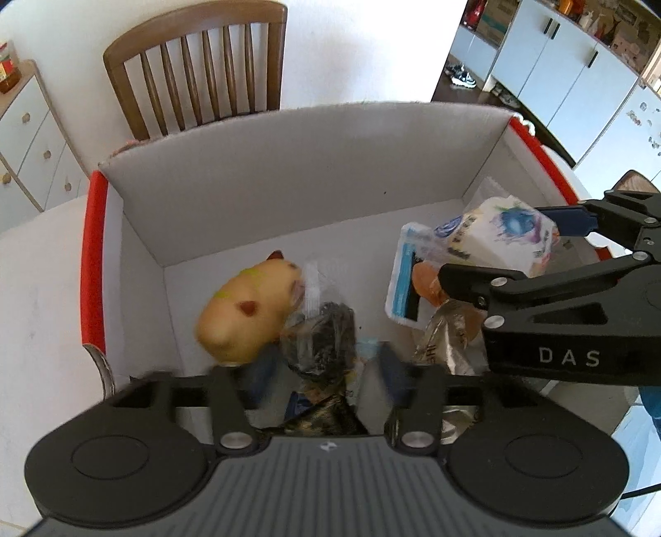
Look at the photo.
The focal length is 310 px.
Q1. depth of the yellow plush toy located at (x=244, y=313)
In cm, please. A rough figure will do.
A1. approximately 15 cm

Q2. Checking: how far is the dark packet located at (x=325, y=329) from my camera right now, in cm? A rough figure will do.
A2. approximately 14 cm

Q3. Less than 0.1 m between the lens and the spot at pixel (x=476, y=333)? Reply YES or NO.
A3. NO

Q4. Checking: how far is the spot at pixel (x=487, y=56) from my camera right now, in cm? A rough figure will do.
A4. approximately 171 cm

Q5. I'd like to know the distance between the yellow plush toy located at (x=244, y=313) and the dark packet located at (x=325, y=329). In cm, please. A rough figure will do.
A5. approximately 4 cm

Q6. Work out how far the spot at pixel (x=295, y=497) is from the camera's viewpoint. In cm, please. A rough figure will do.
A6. approximately 4 cm

